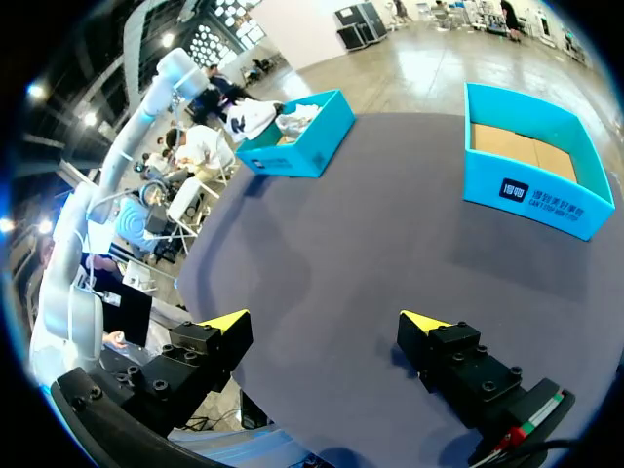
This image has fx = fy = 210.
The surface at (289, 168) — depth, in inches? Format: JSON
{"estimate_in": 24.7}
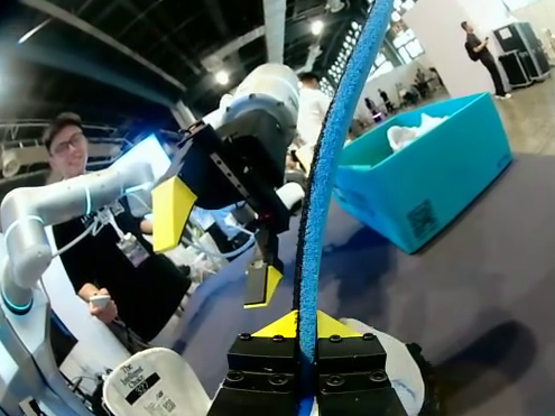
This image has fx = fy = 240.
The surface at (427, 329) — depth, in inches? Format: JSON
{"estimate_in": 7.0}
